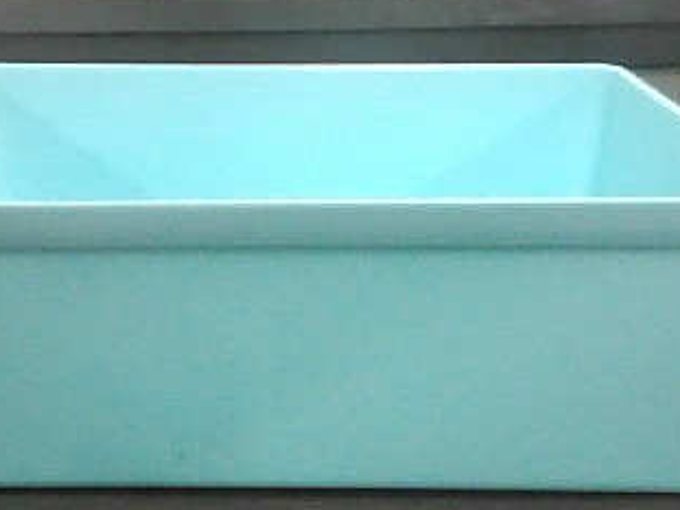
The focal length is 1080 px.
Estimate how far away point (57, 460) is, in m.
0.347
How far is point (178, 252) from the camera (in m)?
0.315
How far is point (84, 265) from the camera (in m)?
0.318
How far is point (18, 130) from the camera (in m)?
0.535
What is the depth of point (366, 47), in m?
1.055
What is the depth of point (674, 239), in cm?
30.7
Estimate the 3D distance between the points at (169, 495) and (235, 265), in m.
0.083
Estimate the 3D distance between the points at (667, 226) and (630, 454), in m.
0.076
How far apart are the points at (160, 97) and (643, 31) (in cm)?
67.5
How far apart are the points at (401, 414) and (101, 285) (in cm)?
10.0
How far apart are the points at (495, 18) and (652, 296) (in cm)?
78.9
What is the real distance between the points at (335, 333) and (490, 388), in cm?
5.1
